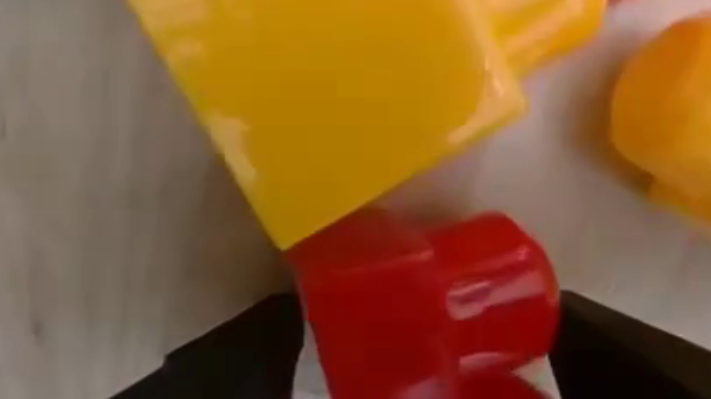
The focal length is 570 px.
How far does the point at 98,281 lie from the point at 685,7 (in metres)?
0.11

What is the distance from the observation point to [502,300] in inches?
3.21

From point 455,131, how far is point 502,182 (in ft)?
0.13

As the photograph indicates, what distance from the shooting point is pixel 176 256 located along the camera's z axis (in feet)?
0.33

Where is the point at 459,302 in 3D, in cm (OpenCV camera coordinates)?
(1.5, 1.5, 8.0)

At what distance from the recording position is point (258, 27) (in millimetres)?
60

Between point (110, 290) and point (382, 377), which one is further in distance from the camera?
point (110, 290)

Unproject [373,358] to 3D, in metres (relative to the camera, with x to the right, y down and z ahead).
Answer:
(0.003, 0.022, 0.078)

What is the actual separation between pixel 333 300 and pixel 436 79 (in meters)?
0.03

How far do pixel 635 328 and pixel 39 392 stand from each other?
0.341 feet

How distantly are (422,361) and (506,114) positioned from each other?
3.6 centimetres

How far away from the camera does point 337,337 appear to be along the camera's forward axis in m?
0.08

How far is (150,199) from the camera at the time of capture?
9.6cm

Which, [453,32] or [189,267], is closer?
[453,32]

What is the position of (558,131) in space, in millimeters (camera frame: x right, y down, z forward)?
(36, -12, 98)

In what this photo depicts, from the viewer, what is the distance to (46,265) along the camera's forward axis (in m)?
0.10

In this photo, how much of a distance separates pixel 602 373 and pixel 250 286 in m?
0.06

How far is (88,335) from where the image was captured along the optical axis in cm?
10.1

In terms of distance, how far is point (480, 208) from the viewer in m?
0.10

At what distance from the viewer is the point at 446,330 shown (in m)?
0.08

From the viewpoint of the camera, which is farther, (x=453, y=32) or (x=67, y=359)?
(x=67, y=359)
